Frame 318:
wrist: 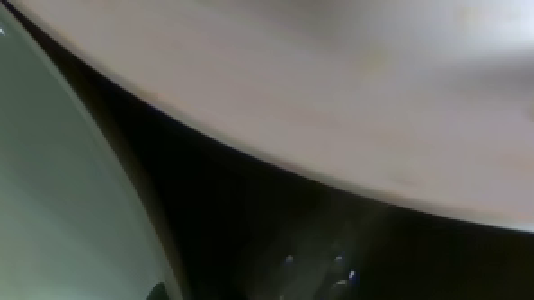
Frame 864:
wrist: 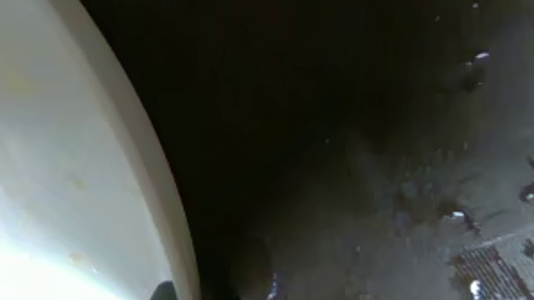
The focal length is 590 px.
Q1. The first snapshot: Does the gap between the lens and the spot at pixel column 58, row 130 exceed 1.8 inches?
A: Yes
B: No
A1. A

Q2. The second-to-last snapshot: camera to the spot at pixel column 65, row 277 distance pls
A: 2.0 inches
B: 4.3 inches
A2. B

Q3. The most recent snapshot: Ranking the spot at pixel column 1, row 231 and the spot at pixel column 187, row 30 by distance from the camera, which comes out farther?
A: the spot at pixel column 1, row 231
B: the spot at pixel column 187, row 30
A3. A

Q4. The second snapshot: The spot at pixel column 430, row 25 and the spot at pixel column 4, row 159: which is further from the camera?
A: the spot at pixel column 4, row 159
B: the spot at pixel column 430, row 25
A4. A

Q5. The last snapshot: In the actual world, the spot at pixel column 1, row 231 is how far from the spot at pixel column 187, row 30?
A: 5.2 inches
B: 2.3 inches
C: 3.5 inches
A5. B

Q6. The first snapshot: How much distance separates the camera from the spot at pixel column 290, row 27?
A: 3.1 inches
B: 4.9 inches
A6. A

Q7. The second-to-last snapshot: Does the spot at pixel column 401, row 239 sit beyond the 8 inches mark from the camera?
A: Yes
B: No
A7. B

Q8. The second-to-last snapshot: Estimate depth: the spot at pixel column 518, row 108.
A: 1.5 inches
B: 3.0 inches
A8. B

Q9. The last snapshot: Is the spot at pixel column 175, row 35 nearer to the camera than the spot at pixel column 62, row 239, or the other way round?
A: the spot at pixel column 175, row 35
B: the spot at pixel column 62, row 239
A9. A

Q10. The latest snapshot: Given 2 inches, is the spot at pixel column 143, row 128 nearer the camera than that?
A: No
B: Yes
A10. A

